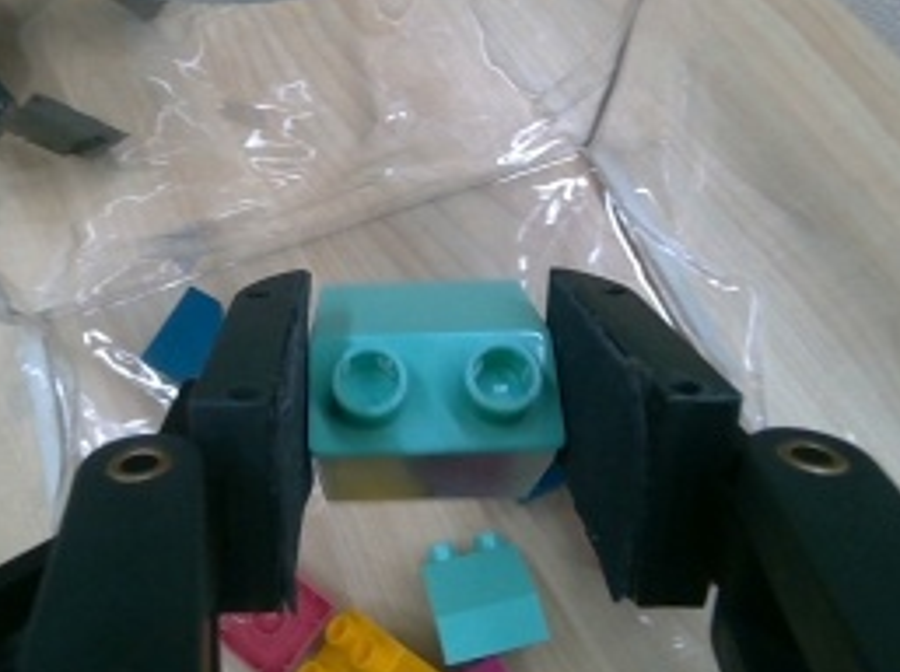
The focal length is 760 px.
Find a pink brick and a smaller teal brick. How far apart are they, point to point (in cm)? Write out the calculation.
Pink brick: pixel (271, 635), depth ≈ 24.5 cm
Smaller teal brick: pixel (485, 596), depth ≈ 22.8 cm
Difference in the image plane ≈ 6.9 cm
Depth difference = 24.5 − 22.8 = 1.7 cm
Straight-line distance = √(difference in the image plane² + depth difference²) = √(6.9² + 1.7²) = 7.1 cm
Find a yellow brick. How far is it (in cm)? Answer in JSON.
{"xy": [365, 659], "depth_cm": 22.2}
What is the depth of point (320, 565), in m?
0.262
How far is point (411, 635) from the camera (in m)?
0.252
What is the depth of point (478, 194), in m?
0.311
